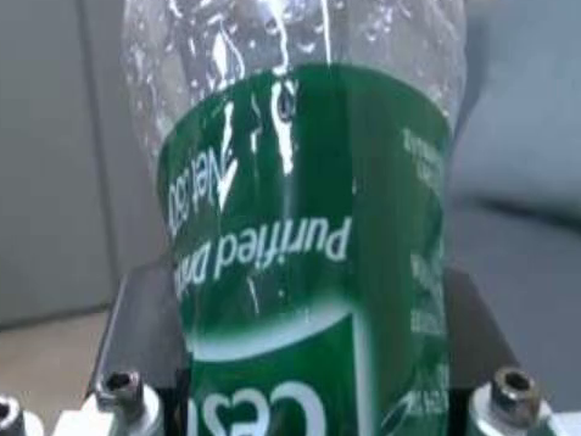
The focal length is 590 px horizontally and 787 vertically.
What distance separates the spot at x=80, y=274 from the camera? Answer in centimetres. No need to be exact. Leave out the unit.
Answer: 171
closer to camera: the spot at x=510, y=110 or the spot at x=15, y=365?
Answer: spot at x=510, y=110
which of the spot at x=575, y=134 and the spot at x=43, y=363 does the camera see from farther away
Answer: spot at x=43, y=363
